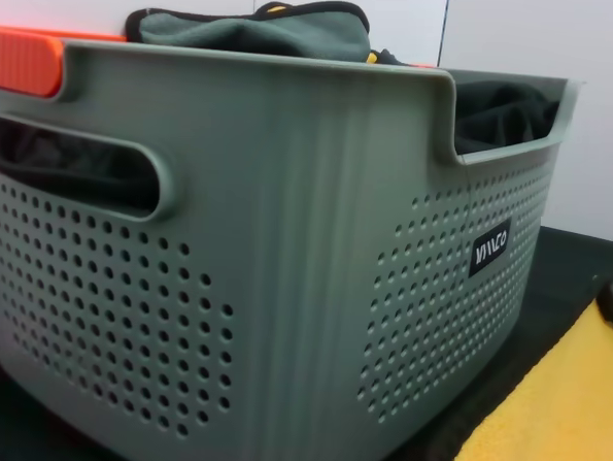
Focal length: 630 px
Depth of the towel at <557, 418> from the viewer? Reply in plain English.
About 36.5 centimeters.

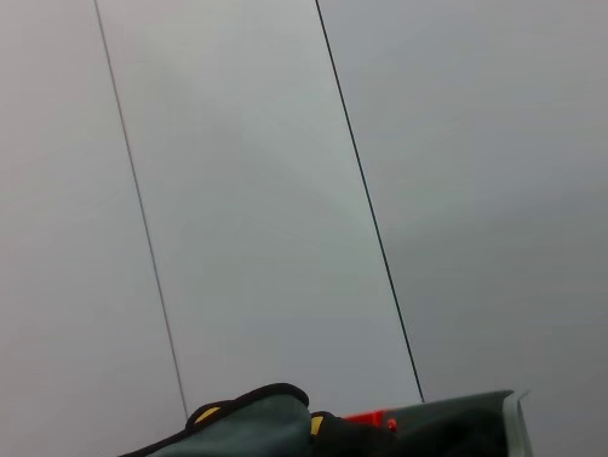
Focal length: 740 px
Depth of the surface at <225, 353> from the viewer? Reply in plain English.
About 62.7 centimeters.

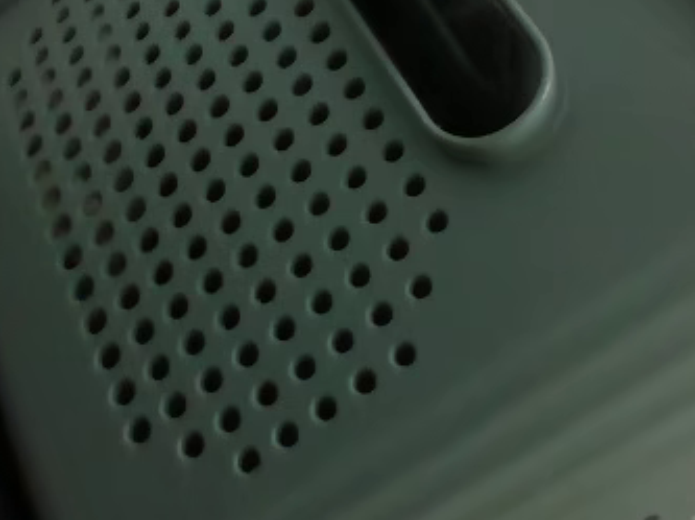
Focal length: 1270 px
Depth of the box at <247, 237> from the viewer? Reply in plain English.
About 28.4 centimeters.

